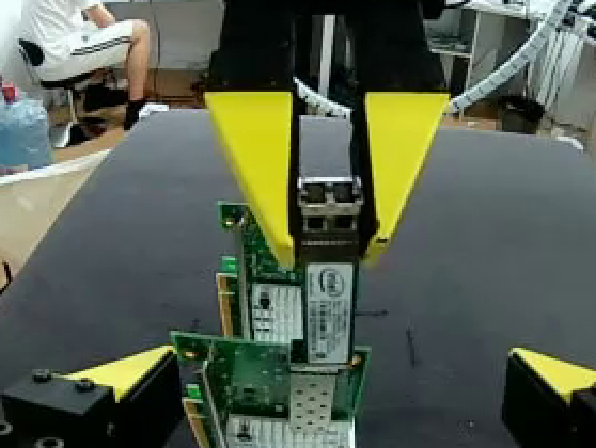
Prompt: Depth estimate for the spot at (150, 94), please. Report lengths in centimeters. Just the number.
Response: 264.2

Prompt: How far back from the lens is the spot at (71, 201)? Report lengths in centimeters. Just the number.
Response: 45.7

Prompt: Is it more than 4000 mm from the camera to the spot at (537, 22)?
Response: No

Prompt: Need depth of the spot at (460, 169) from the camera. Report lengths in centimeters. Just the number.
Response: 53.8

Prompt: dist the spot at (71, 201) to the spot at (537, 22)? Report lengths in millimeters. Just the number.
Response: 2608

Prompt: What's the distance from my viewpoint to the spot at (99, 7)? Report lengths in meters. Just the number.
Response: 1.867

